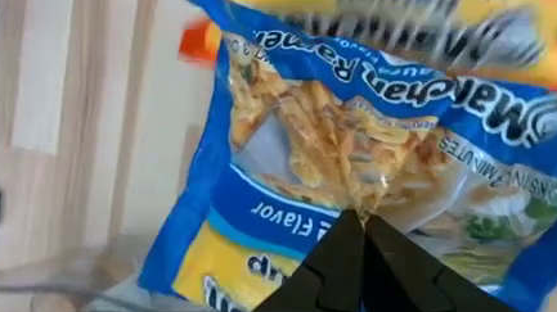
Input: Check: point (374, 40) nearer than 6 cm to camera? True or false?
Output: false
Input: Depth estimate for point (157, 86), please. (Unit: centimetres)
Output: 27 cm
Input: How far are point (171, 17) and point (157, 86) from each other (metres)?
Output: 0.04 m
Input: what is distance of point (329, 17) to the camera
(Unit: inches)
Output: 5 in
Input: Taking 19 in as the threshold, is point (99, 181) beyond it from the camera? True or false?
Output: false
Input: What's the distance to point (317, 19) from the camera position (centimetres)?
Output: 13 cm
